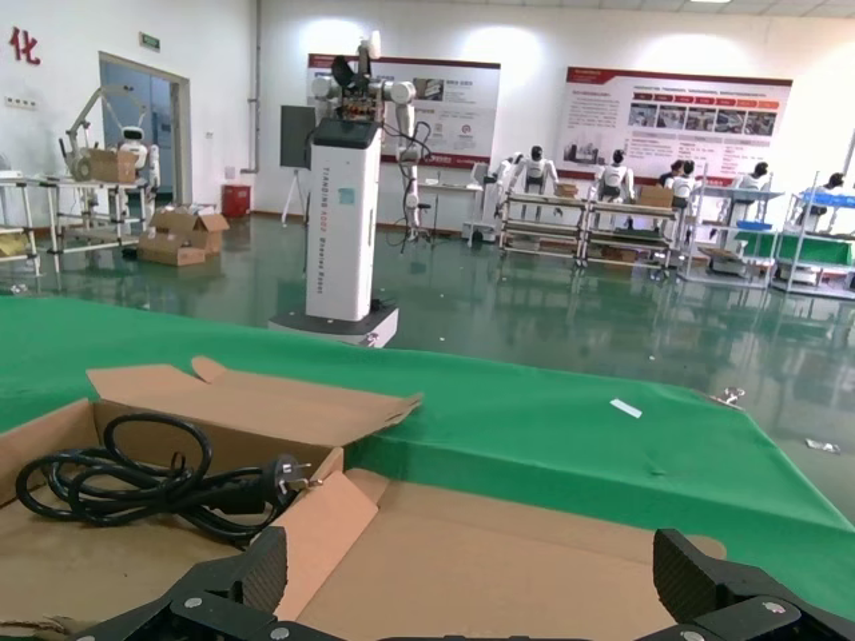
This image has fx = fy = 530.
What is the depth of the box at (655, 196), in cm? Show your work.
Actual size ~ 34.0 cm
Edges: (639, 194), (672, 198)
Size in pixels = sqrt((672 - 639)**2 + (198 - 194)**2) = 33 px
Distance = focal length * actual size / size in pixels = 530 * 34.0 / 33 = 546.1 cm
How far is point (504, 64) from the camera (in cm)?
610.5
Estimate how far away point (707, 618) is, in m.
0.099
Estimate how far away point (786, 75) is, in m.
5.607
